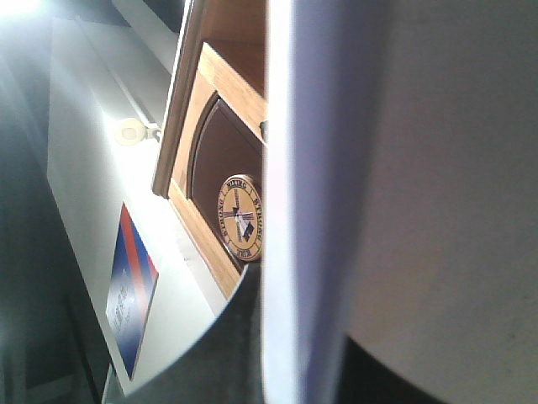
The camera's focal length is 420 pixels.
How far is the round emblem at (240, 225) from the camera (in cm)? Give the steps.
Actual size ≈ 15.5 cm
Edge pixels: (240, 175), (240, 259)
Size in the image = 259 - 175 = 84 px
Distance = focal length · actual size / size in the image = 420 · 15.5 / 84 = 77.5 cm
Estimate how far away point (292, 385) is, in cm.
7.1
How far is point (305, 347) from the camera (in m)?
0.075
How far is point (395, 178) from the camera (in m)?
0.303
